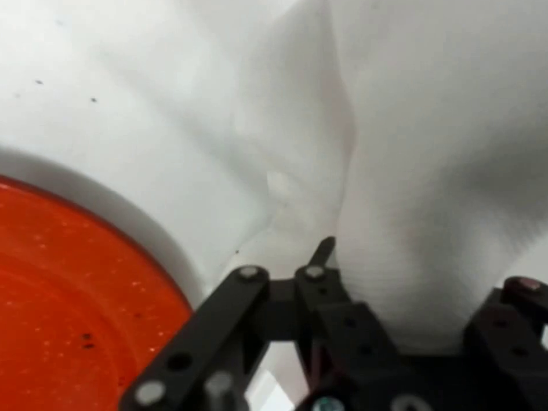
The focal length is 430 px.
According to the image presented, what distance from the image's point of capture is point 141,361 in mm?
215

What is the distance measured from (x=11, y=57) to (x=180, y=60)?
0.064 meters

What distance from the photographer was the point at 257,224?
0.747 feet

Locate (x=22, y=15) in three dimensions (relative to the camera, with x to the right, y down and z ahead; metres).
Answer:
(-0.097, -0.074, 0.171)

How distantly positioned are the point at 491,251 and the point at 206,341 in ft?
0.231

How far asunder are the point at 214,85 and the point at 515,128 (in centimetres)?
13.9

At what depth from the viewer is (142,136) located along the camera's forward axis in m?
0.196

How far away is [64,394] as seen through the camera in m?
0.216

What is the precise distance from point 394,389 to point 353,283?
0.139 feet

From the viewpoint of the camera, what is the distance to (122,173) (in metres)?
0.197

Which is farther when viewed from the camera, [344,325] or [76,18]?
[76,18]

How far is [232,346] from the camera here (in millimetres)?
102

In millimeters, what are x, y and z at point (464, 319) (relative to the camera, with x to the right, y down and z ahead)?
(46, 28, 101)

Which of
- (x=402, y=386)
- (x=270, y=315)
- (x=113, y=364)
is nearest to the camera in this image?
(x=402, y=386)

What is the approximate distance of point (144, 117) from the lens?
193 mm

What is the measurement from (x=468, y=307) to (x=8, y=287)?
18.7 cm

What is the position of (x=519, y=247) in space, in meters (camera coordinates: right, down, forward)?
(0.060, 0.010, 0.101)

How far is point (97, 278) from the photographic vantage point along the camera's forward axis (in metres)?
0.197

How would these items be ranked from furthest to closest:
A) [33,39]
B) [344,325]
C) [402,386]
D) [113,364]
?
[113,364] > [33,39] > [344,325] > [402,386]

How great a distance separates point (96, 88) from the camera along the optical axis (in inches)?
7.26

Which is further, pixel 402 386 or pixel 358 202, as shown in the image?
pixel 358 202

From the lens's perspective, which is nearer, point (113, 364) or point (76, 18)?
point (76, 18)

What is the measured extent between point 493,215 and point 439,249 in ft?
0.048
